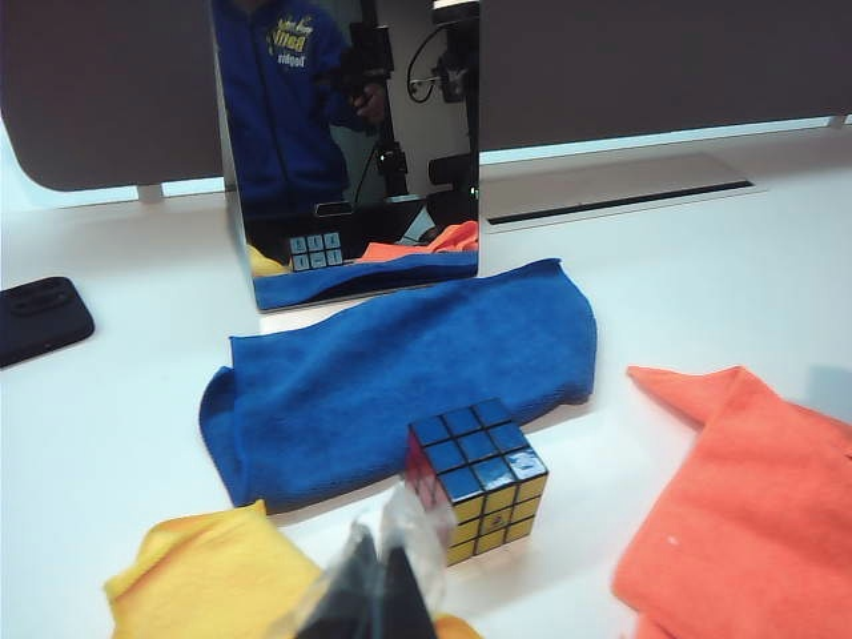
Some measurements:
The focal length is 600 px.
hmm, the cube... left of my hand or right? right
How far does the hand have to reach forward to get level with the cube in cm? 16.6 centimetres
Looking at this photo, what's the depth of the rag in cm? 43.3 centimetres
